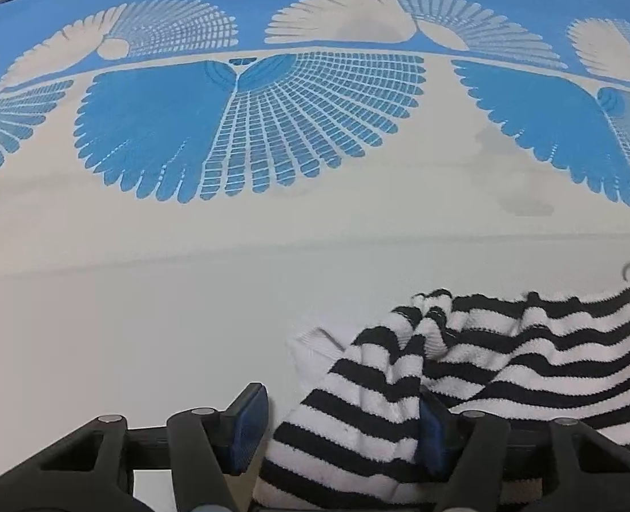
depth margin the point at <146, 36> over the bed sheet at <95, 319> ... 15 cm
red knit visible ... no
